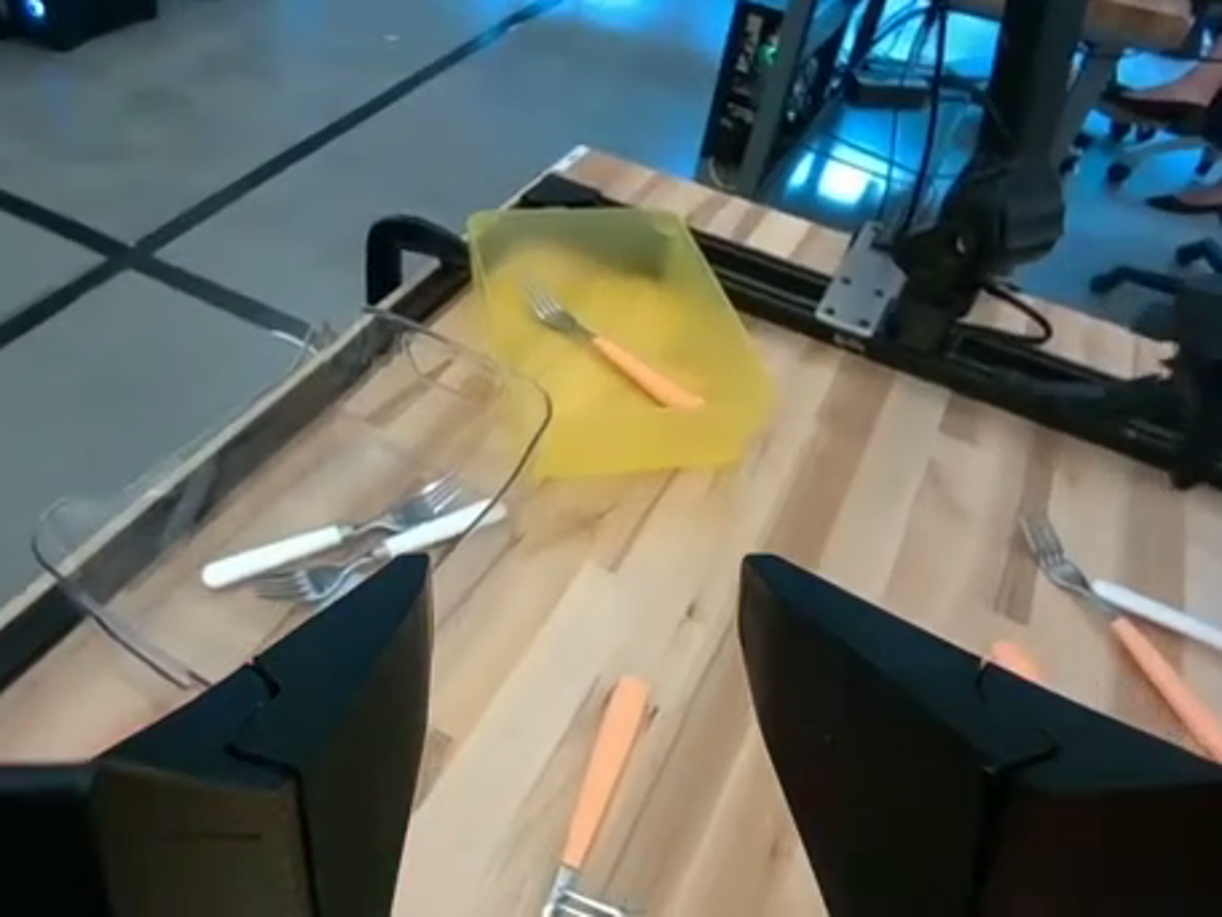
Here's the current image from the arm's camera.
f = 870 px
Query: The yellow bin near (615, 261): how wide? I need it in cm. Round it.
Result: Approx. 20 centimetres.
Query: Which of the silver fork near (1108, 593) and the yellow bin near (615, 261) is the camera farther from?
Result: The yellow bin.
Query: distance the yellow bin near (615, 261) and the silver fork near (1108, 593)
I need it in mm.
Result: Approx. 457 millimetres.
